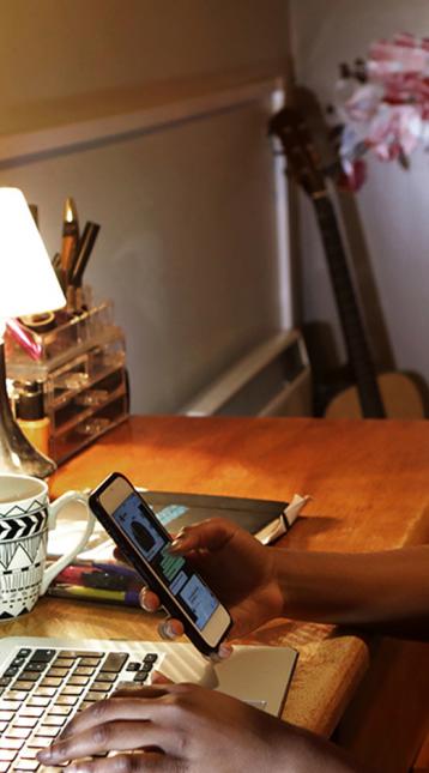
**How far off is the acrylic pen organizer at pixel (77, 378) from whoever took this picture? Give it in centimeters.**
About 219cm.

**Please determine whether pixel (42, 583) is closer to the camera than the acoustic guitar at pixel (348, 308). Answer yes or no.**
Yes.

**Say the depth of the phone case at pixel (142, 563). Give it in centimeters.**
About 162cm.

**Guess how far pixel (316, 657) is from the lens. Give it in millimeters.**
About 1666mm.

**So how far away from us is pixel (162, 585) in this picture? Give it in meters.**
About 1.62m.

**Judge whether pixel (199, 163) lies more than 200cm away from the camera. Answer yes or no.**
Yes.

